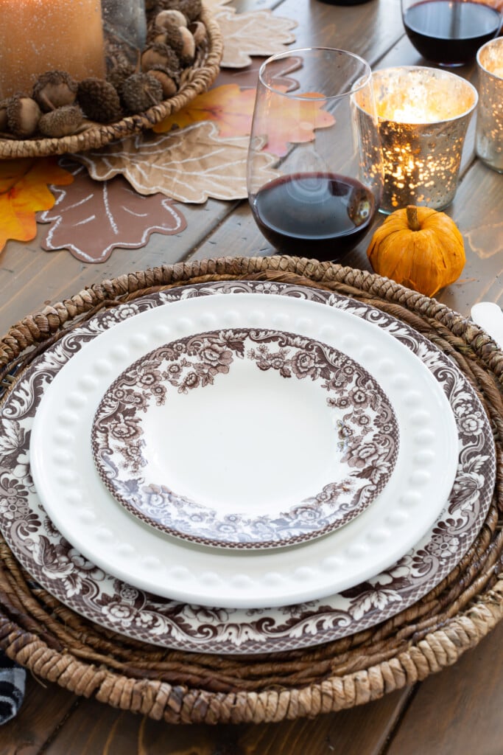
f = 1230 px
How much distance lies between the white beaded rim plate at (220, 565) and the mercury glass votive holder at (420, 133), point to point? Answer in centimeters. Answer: ~34.6 cm
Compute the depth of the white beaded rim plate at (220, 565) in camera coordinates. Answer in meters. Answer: ~0.544 m
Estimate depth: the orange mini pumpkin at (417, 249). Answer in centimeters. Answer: ~72.4 cm
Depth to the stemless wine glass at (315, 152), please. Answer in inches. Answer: ~27.8 in
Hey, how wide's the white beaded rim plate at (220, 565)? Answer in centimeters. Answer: ~19.8 cm
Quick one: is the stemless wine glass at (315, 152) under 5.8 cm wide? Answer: no
